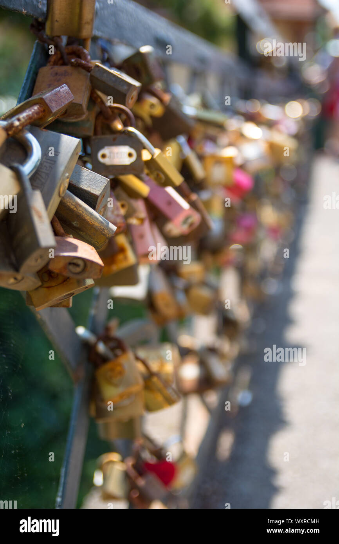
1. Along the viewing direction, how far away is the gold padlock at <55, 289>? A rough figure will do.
0.45 m
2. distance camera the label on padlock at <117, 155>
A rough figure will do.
0.51 m
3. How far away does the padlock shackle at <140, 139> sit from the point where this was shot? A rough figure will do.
0.51 m
